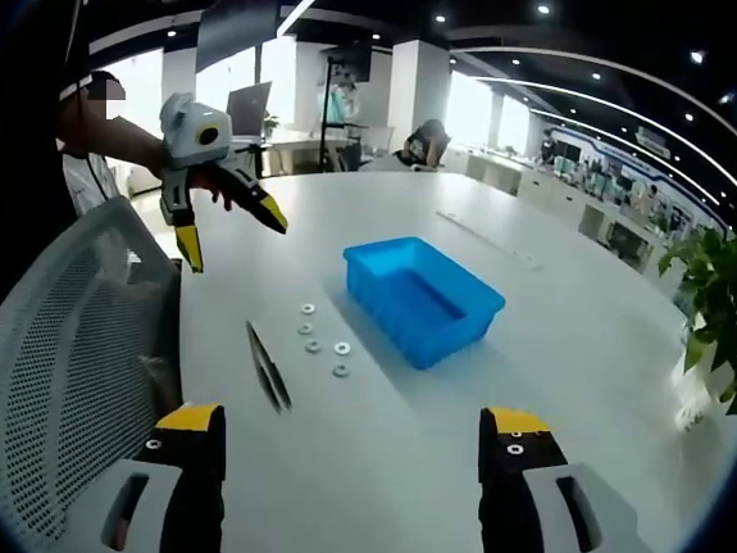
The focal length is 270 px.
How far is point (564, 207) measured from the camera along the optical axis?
77.82 inches

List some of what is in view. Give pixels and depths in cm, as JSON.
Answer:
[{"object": "tweezers", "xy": [269, 366], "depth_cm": 23.2}]

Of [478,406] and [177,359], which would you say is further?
[177,359]

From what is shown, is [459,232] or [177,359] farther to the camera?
[459,232]

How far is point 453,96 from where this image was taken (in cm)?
357.7

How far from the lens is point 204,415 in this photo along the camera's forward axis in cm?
8.4

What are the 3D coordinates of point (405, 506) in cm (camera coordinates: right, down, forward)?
(2.8, 15.9, 13.7)

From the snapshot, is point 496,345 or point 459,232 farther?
point 459,232

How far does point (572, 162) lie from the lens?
3399mm

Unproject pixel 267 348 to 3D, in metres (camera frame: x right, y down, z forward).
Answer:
(-0.101, 0.071, 0.250)

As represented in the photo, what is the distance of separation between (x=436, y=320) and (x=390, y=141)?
12.302ft

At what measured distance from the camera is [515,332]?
304 millimetres

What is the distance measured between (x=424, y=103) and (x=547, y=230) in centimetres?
365.9

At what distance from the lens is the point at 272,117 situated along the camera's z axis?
107.84 inches

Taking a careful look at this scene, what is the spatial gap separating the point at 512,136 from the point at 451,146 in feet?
8.123

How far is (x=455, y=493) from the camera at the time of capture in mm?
145

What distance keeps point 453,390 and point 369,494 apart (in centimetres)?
12.4

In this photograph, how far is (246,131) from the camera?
32.93 inches
